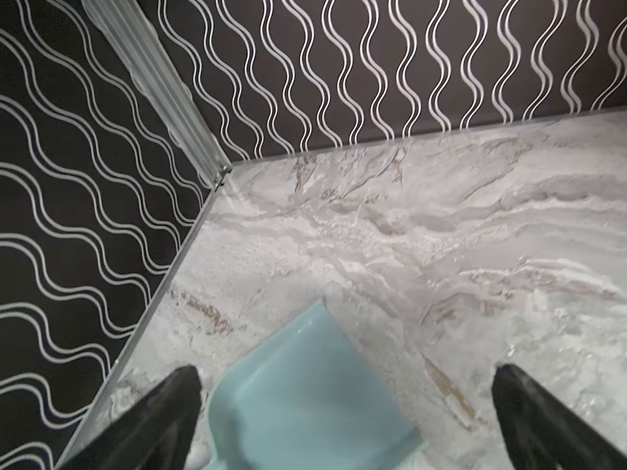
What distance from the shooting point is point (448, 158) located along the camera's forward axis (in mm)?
358

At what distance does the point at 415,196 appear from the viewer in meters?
0.337

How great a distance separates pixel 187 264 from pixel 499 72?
0.447 metres

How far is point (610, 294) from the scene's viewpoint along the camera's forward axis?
0.213 m

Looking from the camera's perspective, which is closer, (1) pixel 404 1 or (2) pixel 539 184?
(2) pixel 539 184

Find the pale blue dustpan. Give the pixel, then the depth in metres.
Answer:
[296, 404], 0.245 metres

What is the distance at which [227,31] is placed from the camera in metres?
0.396

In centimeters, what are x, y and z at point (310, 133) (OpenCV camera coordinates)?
(-0.3, -14.9, 47.5)

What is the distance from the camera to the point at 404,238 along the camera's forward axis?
1.008 ft

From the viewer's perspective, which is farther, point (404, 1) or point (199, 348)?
point (404, 1)

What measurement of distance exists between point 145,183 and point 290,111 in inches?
8.56

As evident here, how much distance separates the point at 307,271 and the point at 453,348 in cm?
15.3

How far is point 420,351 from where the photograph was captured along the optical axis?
0.237m

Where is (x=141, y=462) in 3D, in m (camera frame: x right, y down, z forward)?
(-0.037, 0.047, 0.078)

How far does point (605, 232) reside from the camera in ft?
0.788

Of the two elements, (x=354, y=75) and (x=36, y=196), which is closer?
(x=36, y=196)

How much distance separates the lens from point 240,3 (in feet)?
1.210

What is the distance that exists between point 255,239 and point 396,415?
0.757ft
